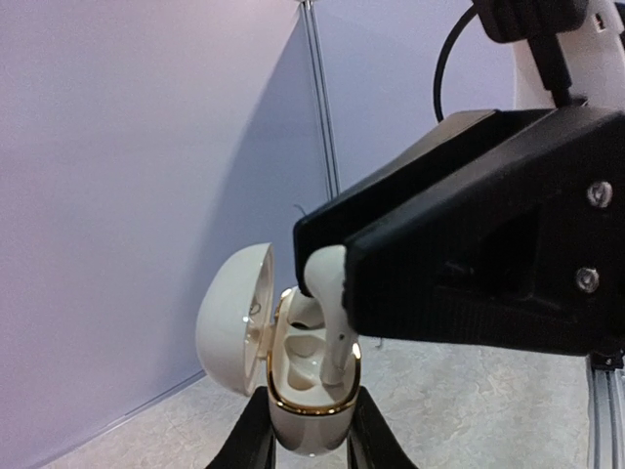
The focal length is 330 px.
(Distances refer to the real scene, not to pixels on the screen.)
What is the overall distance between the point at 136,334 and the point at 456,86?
0.931 metres

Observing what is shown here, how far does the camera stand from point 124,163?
0.542 m

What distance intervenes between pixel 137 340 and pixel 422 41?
3.212 ft

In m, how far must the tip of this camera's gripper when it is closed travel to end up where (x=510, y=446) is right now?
0.454

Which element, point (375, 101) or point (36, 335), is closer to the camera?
point (36, 335)

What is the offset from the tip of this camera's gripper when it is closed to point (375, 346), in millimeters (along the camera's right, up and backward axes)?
(141, -196, -586)

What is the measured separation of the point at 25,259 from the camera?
0.402 metres

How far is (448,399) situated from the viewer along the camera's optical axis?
0.475 metres

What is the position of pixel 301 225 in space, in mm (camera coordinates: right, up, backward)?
(-2, 1, -69)

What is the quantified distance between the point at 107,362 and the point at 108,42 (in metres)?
0.605

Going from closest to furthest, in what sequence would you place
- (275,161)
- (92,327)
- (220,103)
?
(92,327) < (220,103) < (275,161)

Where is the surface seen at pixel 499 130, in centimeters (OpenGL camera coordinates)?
(6.1, 3.2, -9.2)

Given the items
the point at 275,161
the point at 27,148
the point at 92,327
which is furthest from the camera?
the point at 275,161

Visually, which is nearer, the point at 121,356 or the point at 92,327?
the point at 92,327

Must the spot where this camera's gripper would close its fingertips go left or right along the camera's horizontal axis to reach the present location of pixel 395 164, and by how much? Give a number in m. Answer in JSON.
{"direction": "right", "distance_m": 0.021}

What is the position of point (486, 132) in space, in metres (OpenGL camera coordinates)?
(0.054, 0.030, -0.089)

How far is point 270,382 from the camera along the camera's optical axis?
7.0cm

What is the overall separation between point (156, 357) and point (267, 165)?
52.5 centimetres

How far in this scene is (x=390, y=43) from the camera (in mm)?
813

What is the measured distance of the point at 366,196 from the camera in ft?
0.241

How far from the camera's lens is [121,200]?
54.1 centimetres

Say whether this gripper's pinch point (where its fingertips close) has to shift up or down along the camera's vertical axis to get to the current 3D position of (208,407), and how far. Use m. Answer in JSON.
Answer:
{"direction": "down", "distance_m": 0.274}

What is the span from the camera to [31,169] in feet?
1.333

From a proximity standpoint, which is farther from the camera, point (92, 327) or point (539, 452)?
point (92, 327)

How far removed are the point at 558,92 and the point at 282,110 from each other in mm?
857

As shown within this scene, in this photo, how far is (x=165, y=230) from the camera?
0.617m

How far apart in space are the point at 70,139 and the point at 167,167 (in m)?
0.205
